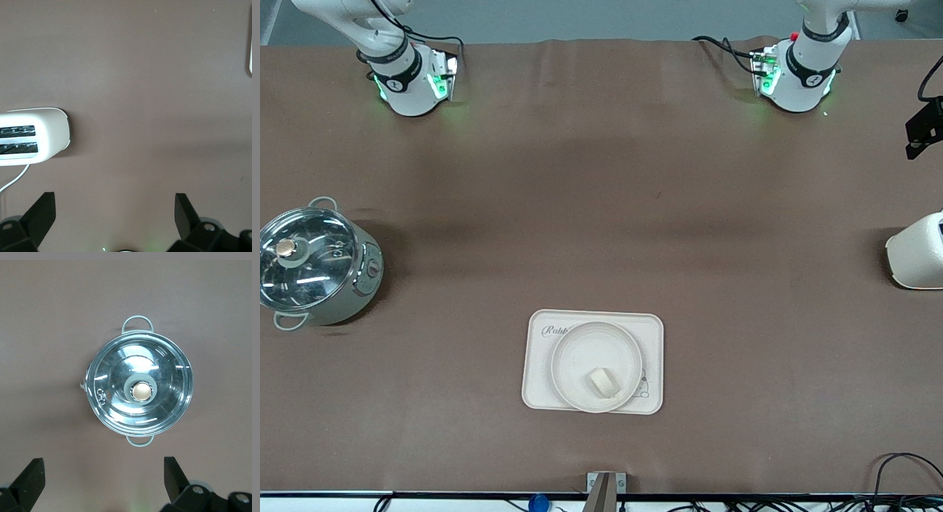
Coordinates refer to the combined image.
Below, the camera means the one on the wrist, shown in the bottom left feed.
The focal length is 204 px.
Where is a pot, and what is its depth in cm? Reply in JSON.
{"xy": [138, 390], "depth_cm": 40.7}
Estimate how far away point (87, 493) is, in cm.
65.3
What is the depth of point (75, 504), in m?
0.660
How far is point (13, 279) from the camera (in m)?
0.537
